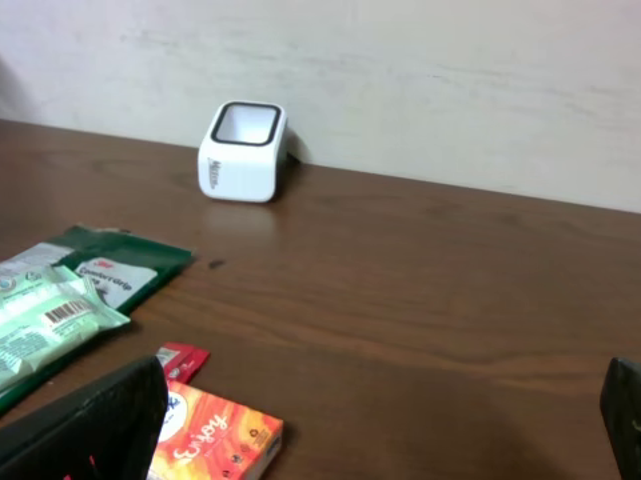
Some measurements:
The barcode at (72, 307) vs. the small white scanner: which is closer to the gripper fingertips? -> barcode
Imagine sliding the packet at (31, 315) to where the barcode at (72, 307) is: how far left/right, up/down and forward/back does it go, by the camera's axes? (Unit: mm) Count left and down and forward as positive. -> (-18, -3, +13)
